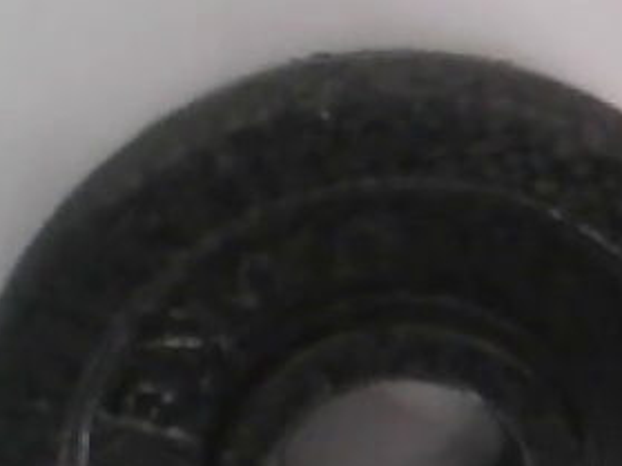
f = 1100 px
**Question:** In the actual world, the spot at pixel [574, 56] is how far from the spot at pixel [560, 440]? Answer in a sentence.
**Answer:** The distance separating the spot at pixel [574, 56] and the spot at pixel [560, 440] is roughly 1.7 inches.

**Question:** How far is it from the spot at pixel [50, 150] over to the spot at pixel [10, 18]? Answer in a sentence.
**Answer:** The straight-line distance between the spot at pixel [50, 150] and the spot at pixel [10, 18] is 0.6 inches.

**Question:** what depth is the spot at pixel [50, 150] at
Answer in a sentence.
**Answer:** The camera is separated from the spot at pixel [50, 150] by 4.9 inches.

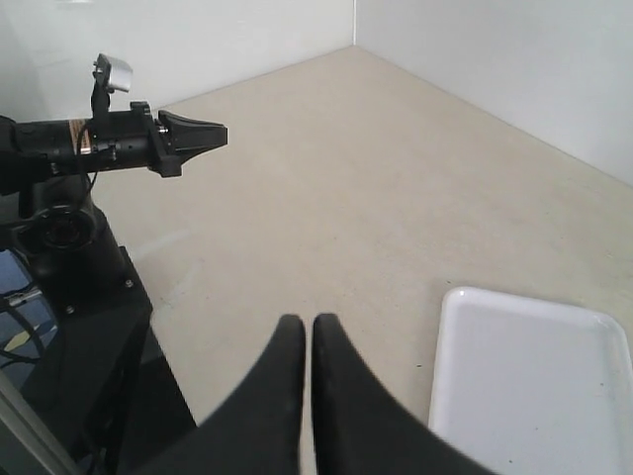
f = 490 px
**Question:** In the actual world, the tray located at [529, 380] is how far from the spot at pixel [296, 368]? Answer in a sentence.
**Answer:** The distance separating the tray located at [529, 380] and the spot at pixel [296, 368] is roughly 20.1 inches.

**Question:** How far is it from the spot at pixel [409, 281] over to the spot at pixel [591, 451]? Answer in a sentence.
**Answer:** The straight-line distance between the spot at pixel [409, 281] and the spot at pixel [591, 451] is 10.2 inches.

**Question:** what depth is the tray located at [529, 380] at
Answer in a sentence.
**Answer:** The camera is separated from the tray located at [529, 380] by 20.5 inches.

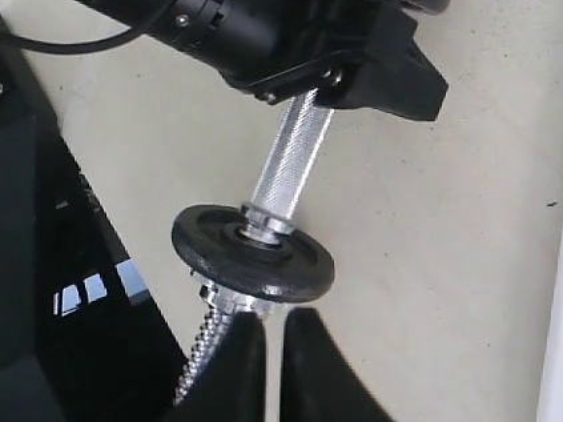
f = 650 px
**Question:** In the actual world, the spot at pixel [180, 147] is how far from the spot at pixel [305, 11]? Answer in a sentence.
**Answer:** The distance separating the spot at pixel [180, 147] and the spot at pixel [305, 11] is roughly 7.7 inches.

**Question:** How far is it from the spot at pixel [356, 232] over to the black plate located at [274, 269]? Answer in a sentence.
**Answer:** The straight-line distance between the spot at pixel [356, 232] and the black plate located at [274, 269] is 3.8 inches.

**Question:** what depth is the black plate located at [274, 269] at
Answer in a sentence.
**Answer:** The camera is separated from the black plate located at [274, 269] by 12.1 inches.

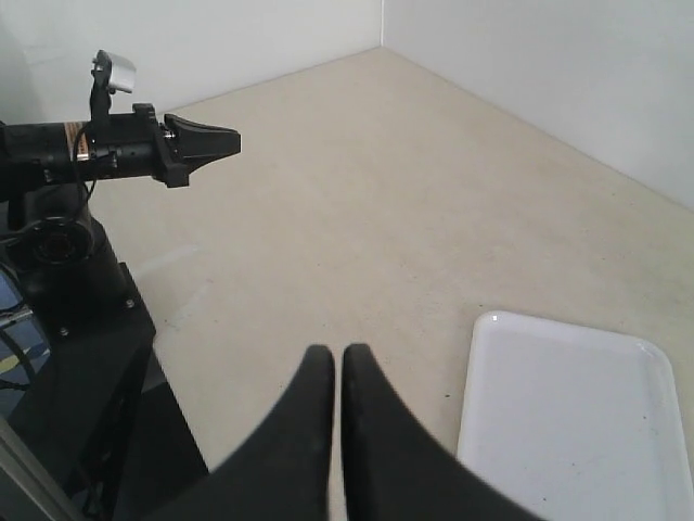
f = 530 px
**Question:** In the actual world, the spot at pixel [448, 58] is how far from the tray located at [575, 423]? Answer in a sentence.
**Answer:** The distance separating the spot at pixel [448, 58] and the tray located at [575, 423] is roughly 29.6 inches.

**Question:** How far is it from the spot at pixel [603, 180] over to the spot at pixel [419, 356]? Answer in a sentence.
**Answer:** The straight-line distance between the spot at pixel [603, 180] and the spot at pixel [419, 356] is 17.2 inches.

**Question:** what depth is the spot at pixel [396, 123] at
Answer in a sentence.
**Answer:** The camera is separated from the spot at pixel [396, 123] by 38.2 inches.

